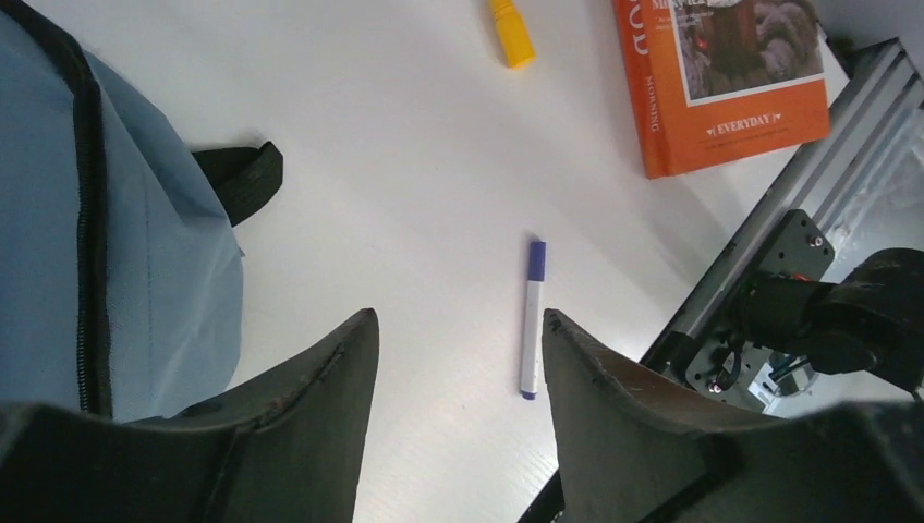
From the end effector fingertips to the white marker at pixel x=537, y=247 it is 223 millimeters.
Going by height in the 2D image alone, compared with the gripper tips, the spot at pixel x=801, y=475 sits lower.
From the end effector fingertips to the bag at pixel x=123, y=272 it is 155 millimeters.
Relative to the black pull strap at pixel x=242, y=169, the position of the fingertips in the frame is lower.
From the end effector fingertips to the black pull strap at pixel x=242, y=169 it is 212 millimeters.
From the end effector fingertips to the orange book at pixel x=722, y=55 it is 356 millimeters.
